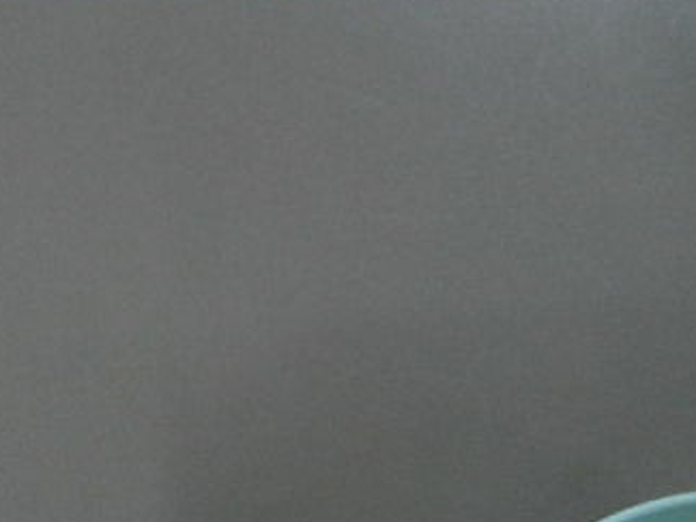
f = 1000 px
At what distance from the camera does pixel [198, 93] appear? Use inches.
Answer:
8 inches
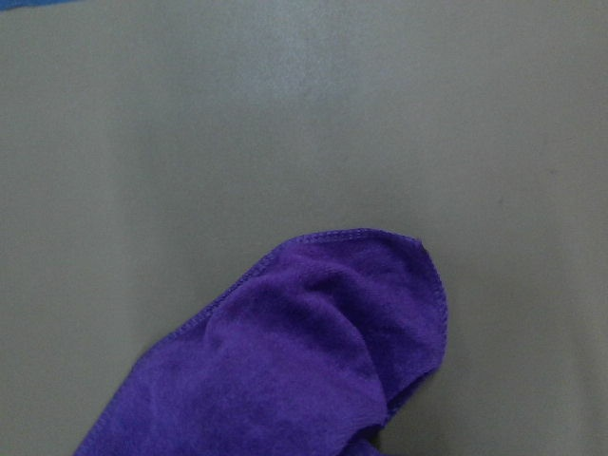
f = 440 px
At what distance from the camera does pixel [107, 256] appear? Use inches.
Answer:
9 inches
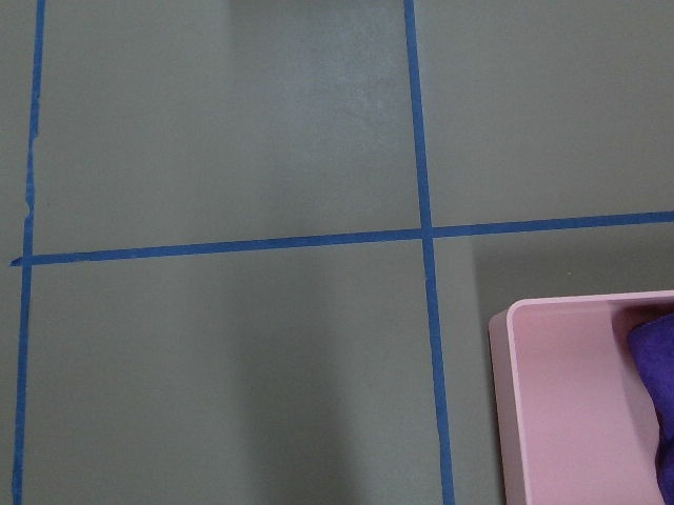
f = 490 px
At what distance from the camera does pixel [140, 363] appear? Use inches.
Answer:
19 inches
